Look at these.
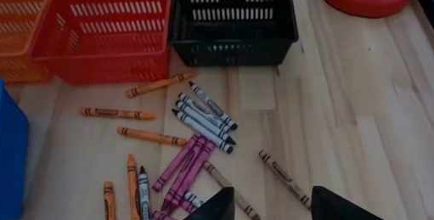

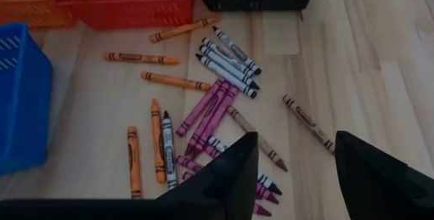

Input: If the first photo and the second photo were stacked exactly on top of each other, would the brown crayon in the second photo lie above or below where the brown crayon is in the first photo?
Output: Above.
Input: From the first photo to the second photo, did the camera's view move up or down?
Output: Down.
